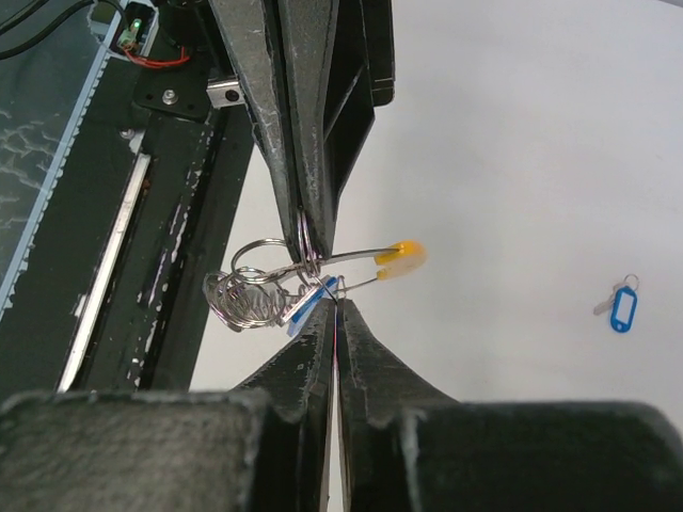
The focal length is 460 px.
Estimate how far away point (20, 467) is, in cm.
3.1
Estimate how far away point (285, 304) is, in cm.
14.9
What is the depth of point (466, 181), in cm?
47.7
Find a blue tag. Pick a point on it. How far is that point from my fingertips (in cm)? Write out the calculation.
Where the fingertips would meet: at (334, 309), depth ≈ 14.9 cm
Blue tag: at (626, 298), depth ≈ 46.6 cm
Ahead = object depth - fingertip depth = 46.6 - 14.9 = 31.7 cm
Right of the fingertips ≈ 29.5 cm
Down from the fingertips ≈ 2.6 cm
Total distance = √(ahead² + right² + down²) = √(31.7² + 29.5² + 2.6²) = 43.4 cm
